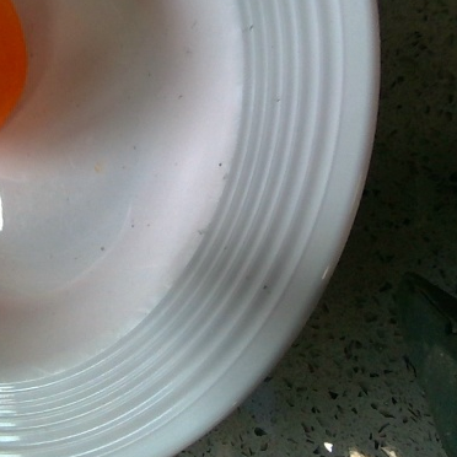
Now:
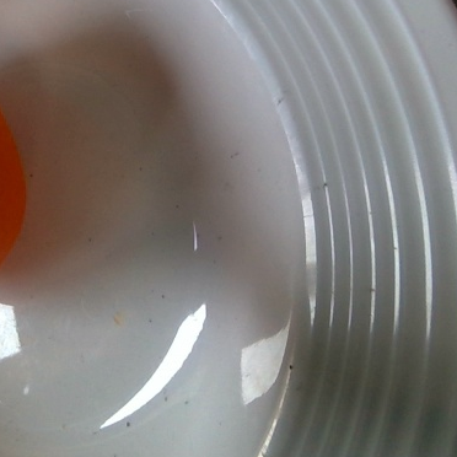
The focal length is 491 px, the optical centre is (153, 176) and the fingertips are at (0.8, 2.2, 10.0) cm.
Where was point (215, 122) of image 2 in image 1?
[181, 1]
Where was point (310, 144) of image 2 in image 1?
out of view
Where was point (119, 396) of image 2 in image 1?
[97, 227]
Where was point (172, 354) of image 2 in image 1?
[139, 191]
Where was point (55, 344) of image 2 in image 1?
[47, 191]
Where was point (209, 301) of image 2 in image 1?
[170, 147]
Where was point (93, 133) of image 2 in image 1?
[84, 17]
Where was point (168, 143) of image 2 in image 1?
[144, 23]
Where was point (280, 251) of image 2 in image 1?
[222, 96]
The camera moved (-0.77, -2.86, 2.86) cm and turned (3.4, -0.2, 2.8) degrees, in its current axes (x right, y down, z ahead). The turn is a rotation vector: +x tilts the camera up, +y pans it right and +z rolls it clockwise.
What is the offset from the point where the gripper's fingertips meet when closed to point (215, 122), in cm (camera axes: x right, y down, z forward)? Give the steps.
Match in image 1: (181, 1)
Lens distortion: small
Corrected for the turn = (181, 1) rotated by (-3.4, 0.2, -2.8) degrees = (174, 32)
Parallax in y = 32 - 122 = -90 px
Pixels from centre = 32 - 176 = -144 px
Depth = (focal length * move down - pixels from centre * move ahead) / parallax = (491 * (-2.86) - (-144) * 2.86) / (-90) = (-1404.26 - (-411.84)) / (-90) = -992.42 / (-90) = 11.0 cm
Right of the camera = (x - centre x) * depth / focal length = (215 - 153) * 11.0 / 491 = 1.4 cm
Down from the camera = (y - centre y) * depth / focal length = (122 - 176) * 11.0 / 491 = -1.2 cm
From the fingertips = (right, down, depth) - fingertips = (1.4, -1.2, 11.0) - (0.8, 2.2, 10.0) = (0.6, -3.4, 1.0) cm
Would the fingertips close on that exact spot? no
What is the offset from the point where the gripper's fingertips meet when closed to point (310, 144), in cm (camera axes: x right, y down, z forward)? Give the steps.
Match in image 1: out of view, so can't triangulate
Depth ≈ 8.3 cm
Right of the camera = (x - centre x) * depth / focal length = (310 - 153) * 8.3 / 491 = 2.7 cm
Down from the camera = (y - centre y) * depth / focal length = (144 - 176) * 8.3 / 491 = -0.5 cm
From the fingertips = (right, down, depth) - fingertips = (2.7, -0.5, 8.3) - (0.8, 2.2, 10.0) = (1.9, -2.7, -1.7) cm
Would the fingertips close on that exact spot? no
